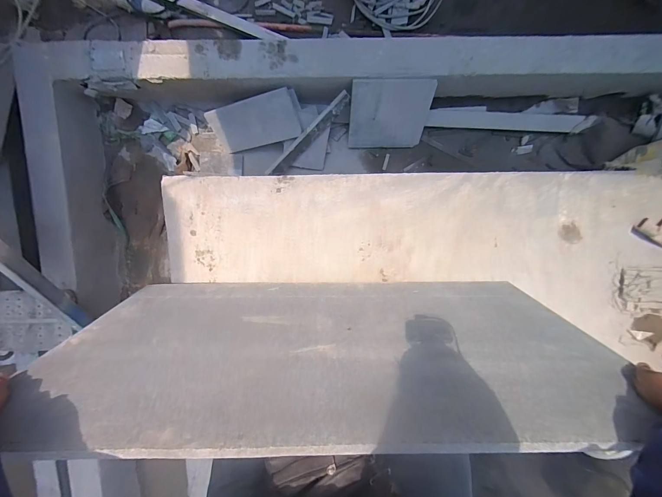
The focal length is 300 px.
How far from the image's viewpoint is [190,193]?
1.044 metres

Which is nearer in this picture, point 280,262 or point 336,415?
point 336,415

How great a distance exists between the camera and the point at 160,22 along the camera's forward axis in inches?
43.04

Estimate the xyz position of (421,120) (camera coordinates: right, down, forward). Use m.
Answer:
(0.331, -0.467, 1.102)

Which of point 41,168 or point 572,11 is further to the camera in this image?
point 572,11

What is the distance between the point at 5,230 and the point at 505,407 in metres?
1.667

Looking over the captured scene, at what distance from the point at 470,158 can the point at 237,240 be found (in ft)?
3.192

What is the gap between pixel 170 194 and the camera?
1049 millimetres

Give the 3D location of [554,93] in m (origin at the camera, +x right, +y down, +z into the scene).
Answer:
(0.839, -0.582, 1.132)

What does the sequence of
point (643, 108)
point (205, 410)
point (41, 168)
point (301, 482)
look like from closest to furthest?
point (301, 482)
point (205, 410)
point (41, 168)
point (643, 108)

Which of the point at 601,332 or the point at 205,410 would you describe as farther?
the point at 601,332

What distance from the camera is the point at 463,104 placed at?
1.161 metres

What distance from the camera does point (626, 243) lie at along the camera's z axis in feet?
3.433

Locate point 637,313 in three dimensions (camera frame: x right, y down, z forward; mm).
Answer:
(1097, 233, 1081)

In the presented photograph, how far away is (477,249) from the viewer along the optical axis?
3.447 feet

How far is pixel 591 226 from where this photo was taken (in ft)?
3.448

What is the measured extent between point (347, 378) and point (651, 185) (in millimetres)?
1251

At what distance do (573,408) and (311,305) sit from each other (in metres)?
0.561

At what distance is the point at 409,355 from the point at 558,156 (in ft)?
3.611

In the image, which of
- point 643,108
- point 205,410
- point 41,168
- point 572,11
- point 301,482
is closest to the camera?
point 301,482

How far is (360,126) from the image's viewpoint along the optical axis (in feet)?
3.650

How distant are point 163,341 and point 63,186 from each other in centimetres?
76.7

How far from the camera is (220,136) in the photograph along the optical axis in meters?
1.151
